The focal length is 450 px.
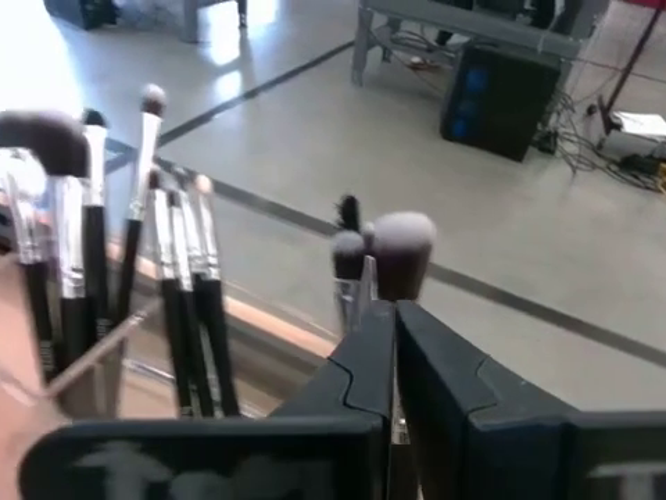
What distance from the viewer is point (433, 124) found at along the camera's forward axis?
2489mm

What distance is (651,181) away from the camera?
2.274 m

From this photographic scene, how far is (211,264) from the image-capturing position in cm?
16.0

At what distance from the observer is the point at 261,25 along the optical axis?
347.5 centimetres

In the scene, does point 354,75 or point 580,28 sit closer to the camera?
point 580,28

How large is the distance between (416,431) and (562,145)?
9.158 feet

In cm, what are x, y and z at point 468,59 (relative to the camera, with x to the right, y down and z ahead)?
(65.5, -92.4, 213.3)

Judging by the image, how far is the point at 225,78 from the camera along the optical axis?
2650mm

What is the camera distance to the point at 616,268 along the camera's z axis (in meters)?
1.700

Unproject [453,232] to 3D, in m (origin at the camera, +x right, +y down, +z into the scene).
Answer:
(0.480, -0.070, 1.778)

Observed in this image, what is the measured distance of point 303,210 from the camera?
1.759 meters

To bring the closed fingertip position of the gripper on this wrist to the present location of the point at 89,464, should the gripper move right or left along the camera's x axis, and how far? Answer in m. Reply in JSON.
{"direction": "left", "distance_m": 0.035}

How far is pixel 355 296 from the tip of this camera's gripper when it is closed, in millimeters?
18

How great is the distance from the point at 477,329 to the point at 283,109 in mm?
1636

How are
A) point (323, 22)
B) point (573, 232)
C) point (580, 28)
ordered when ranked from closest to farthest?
point (573, 232) < point (580, 28) < point (323, 22)

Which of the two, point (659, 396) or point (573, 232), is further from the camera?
point (573, 232)

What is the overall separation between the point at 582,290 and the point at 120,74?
254.9cm

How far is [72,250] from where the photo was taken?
173mm

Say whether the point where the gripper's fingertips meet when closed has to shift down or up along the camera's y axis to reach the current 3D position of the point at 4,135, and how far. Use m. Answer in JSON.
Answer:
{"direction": "up", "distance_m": 0.057}

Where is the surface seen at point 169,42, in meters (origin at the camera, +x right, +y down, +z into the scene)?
(-1.069, -1.366, 3.002)

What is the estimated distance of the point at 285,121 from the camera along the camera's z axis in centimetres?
235.9

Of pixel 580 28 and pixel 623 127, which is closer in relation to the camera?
pixel 580 28

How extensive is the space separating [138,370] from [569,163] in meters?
2.558

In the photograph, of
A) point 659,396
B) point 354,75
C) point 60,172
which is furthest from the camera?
point 354,75

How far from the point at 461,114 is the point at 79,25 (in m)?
2.494

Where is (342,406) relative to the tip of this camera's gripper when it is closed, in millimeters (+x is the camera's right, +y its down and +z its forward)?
(-15, 3, -48)

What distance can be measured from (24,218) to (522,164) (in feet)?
7.866
